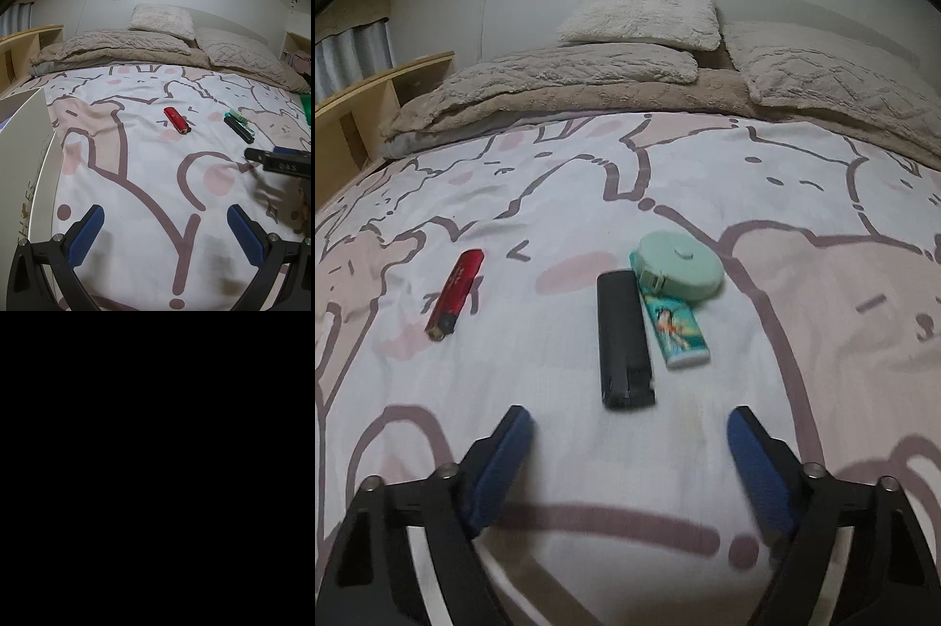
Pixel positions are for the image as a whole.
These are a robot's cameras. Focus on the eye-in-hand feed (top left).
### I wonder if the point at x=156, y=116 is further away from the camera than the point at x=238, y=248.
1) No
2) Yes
2)

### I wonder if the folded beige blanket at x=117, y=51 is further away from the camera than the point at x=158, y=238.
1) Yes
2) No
1)

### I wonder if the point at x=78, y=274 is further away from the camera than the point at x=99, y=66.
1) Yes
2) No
2)

